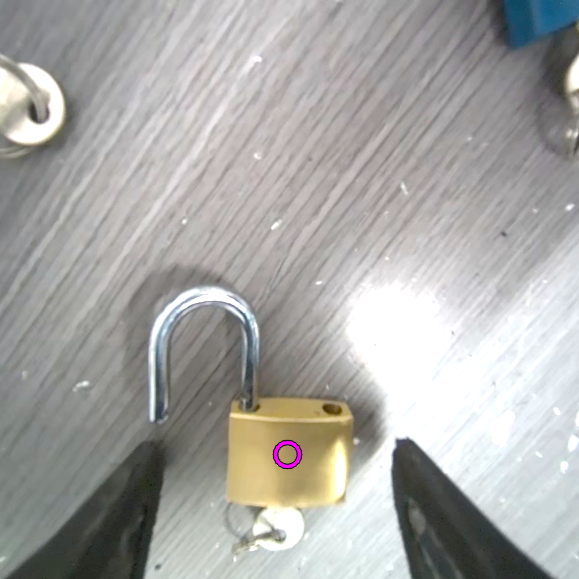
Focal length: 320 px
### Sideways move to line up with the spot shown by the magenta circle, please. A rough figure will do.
4mm right, roughly.

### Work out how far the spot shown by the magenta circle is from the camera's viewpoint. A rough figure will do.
Approximately 89mm.

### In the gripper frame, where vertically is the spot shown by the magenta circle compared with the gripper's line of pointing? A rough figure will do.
Should be 7mm up.

